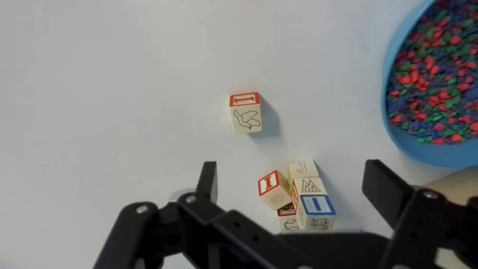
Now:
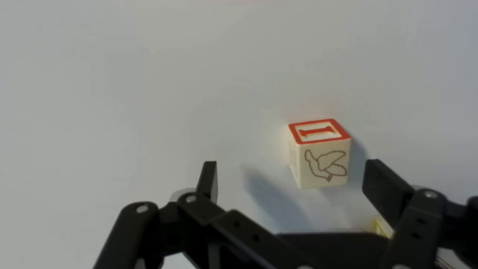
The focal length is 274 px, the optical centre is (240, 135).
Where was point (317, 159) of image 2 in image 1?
[241, 115]
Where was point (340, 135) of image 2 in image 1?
[255, 101]
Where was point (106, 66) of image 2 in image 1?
[123, 47]
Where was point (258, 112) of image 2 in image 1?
[213, 84]
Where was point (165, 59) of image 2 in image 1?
[159, 47]
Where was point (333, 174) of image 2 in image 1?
[252, 124]
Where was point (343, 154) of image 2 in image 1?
[256, 112]
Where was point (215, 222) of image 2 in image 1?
on the gripper
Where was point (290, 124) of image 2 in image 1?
[231, 95]
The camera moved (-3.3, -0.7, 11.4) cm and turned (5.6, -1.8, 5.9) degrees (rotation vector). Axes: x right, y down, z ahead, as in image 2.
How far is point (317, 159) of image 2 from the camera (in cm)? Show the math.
Match in image 1: (241, 115)
Lens distortion: small
Without the rotation = (241, 115) rotated by (-5.6, 1.8, -5.9) degrees = (249, 141)
Shift in x = 249 − 317 = -68 px
Pixels from centre = 249 − 240 = 9 px
Depth = (focal length × move right − pixels from centre × move ahead) / shift = (274 × (-3.3) − 9 × 11.4) / (-68) = (-904.2 − 102.6) / (-68) = -1006.8 / (-68) = 14.8 cm
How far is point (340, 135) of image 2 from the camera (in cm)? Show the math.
Match in image 1: (255, 101)
Lens distortion: small
Without the rotation = (255, 101) rotated by (-5.6, 1.8, -5.9) degrees = (261, 126)
Shift in x = 261 − 340 = -79 px
Pixels from centre = 261 − 240 = 21 px
Depth = (focal length × move right − pixels from centre × move ahead) / shift = (274 × (-3.3) − 21 × 11.4) / (-79) = (-904.2 − 239.4) / (-79) = -1143.6 / (-79) = 14.5 cm
